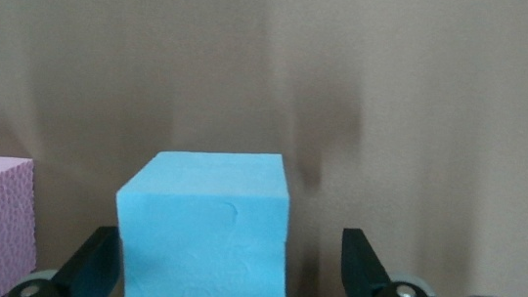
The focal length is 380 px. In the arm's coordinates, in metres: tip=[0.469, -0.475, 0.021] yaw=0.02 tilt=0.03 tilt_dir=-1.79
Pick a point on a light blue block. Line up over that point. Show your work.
Light blue block: at (204, 215)
Going straight down, the gripper lands at: (230, 249)
Error right in the picture ≈ -0.005 m
Error up in the picture ≈ 0.029 m
Picture right, in the arm's axes = (cos(yaw), sin(yaw)) = (cos(0.02), sin(0.02)) = (1.000, 0.020)
Picture up, in the arm's axes = (-sin(yaw), cos(yaw)) = (-0.020, 1.000)
Move = error right * picture right + error up * picture up = -0.005 * (1.000, 0.020) + 0.029 * (-0.020, 1.000) = (-0.006, 0.029) m
Target = tip + move = (0.469, -0.475) + (-0.006, 0.029) = (0.463, -0.446) m
Distance to move = sqrt((-0.006)^2 + 0.029^2) = 0.030 m
Lined up before the move (within 0.02 m)? 0.030 >= 0.02, so no
